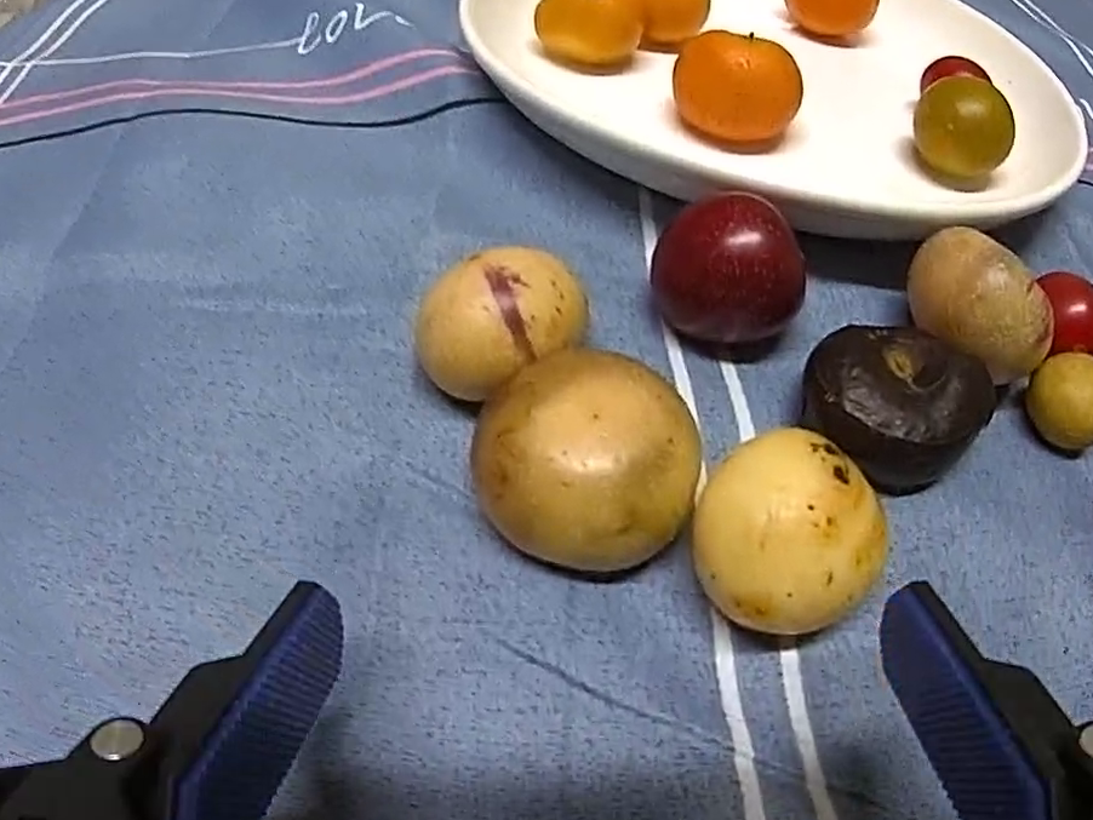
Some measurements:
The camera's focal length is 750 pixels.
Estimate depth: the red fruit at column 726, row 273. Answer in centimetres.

17.1 cm

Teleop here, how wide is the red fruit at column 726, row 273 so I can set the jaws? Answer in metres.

0.037 m

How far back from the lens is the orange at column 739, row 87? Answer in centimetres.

22.5 cm

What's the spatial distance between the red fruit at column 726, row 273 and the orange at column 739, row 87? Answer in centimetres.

8.9 cm

